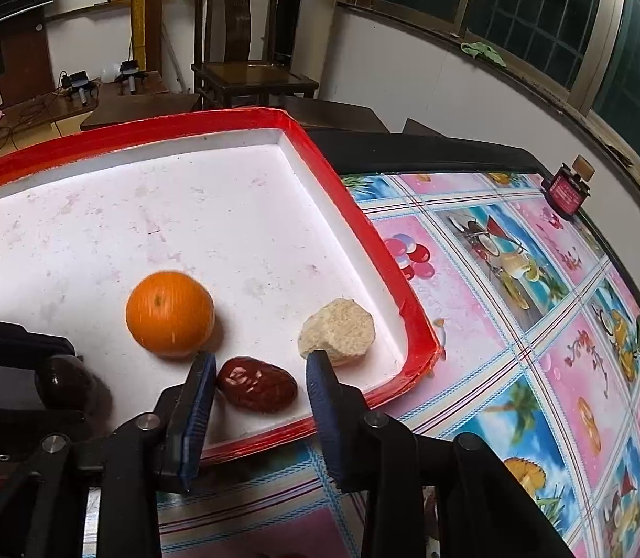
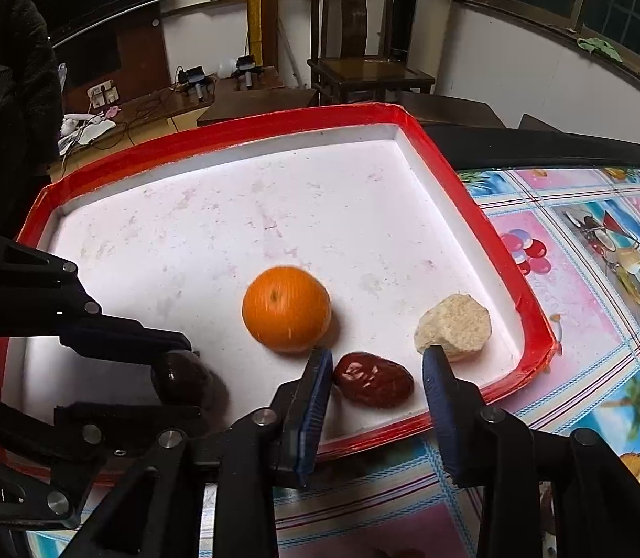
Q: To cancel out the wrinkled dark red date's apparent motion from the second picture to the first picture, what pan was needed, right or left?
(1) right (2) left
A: 2
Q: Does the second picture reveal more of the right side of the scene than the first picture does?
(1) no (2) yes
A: 1
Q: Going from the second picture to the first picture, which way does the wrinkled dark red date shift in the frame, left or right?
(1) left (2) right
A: 1
